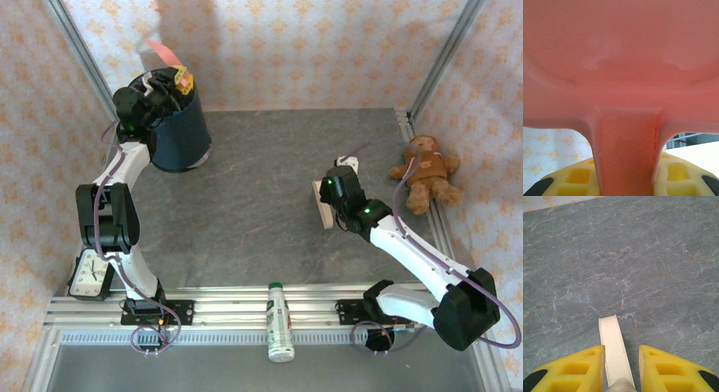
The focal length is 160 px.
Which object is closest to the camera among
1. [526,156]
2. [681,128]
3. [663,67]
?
[681,128]

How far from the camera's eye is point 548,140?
2.674 feet

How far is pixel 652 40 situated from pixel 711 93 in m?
0.037

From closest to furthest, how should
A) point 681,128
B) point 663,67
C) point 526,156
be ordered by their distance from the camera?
point 681,128 < point 663,67 < point 526,156

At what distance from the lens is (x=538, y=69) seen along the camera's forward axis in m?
0.081

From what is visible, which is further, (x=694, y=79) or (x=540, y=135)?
(x=540, y=135)

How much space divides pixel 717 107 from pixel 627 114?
3.6 cm

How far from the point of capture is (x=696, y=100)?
7.0 centimetres

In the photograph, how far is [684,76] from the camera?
0.079 metres

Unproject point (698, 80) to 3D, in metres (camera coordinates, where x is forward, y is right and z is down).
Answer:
(0.079, 0.039, -0.009)

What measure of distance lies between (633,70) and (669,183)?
0.052 metres

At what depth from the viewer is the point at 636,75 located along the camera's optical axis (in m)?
0.080

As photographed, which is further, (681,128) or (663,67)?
(663,67)

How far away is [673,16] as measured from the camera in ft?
0.240

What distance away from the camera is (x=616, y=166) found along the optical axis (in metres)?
0.065

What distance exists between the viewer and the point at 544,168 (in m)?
0.767

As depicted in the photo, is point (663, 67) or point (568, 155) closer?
point (663, 67)

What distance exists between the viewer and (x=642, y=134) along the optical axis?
0.203 ft

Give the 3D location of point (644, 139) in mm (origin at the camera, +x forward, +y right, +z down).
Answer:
(62, 9, 16)

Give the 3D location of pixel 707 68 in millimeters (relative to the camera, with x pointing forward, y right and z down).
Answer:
(77, 42, -15)
